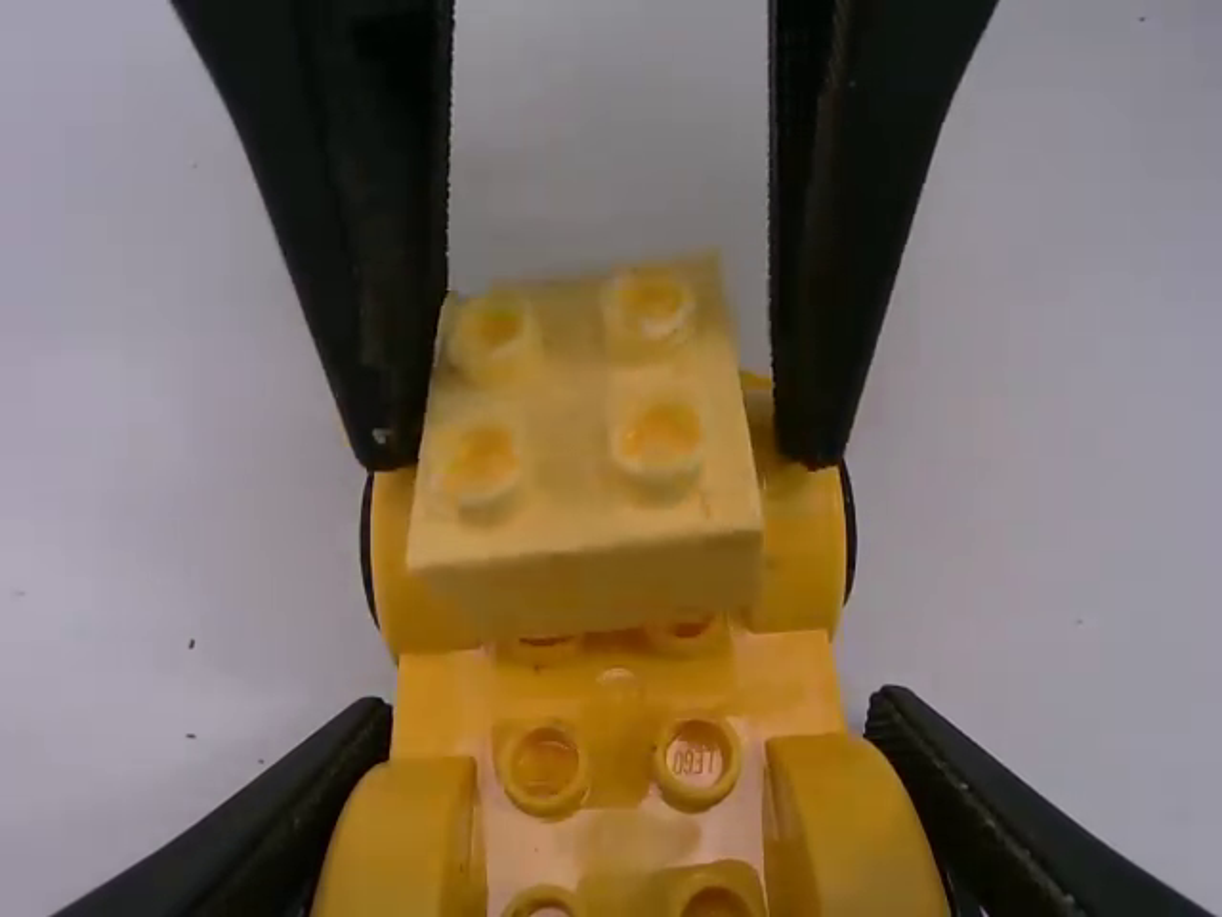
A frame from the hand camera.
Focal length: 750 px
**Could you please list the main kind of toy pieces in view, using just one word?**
Bricks

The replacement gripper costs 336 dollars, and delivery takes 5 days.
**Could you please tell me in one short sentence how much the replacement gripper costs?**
The replacement gripper costs 336 dollars.

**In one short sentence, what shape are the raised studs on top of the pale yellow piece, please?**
The raised studs are round.

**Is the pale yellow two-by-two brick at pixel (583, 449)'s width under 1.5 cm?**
no

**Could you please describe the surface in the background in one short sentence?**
It is a plain, pale greyish-white surface with a few small dark specks.

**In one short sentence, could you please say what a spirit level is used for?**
A spirit level is used to check whether a surface is perfectly horizontal or vertical.

